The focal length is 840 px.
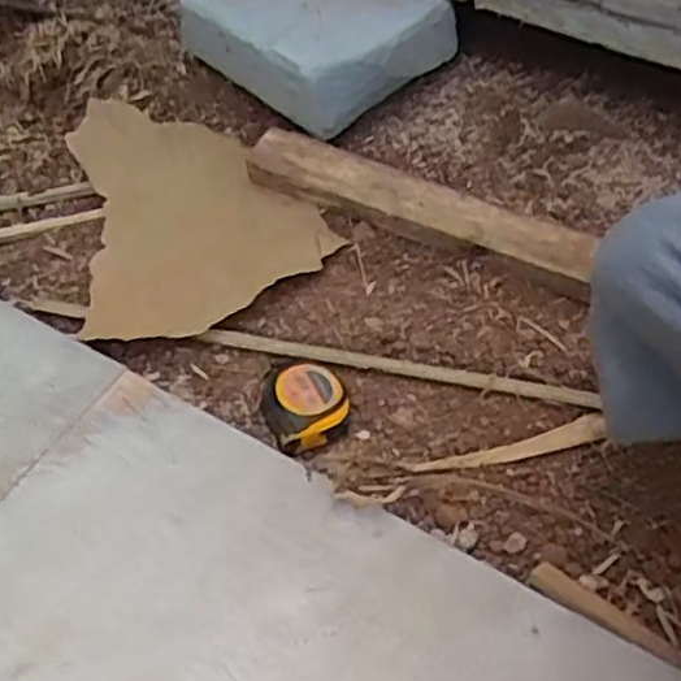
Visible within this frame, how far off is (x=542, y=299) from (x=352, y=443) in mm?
243

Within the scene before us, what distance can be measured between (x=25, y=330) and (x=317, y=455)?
0.317 meters

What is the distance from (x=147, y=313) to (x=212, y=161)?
236 millimetres

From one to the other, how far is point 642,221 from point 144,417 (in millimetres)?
444

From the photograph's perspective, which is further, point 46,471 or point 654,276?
point 46,471

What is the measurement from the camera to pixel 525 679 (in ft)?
1.925

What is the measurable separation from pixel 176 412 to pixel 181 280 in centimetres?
19.8

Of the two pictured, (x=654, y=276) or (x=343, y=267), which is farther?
(x=343, y=267)

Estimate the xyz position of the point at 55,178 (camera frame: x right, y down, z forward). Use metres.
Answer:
(-0.363, -0.206, 1.062)

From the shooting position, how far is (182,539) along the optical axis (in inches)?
26.55

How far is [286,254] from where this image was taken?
0.902m

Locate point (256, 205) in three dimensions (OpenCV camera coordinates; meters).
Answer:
(-0.095, -0.152, 0.944)

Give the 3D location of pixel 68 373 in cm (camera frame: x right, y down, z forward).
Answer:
(-25.4, 3.1, 78.6)

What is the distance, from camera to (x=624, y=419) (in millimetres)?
644

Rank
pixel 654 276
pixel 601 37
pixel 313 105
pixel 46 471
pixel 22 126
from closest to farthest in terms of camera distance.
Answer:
pixel 654 276, pixel 46 471, pixel 601 37, pixel 313 105, pixel 22 126

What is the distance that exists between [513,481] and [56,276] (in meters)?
0.558

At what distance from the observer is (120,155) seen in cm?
102.4

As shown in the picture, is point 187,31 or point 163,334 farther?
point 187,31

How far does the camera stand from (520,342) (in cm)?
81.1

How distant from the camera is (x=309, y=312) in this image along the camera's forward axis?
861 millimetres

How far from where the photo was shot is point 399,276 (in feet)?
2.893

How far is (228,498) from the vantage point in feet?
2.264

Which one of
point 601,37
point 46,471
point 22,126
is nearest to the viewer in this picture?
point 46,471
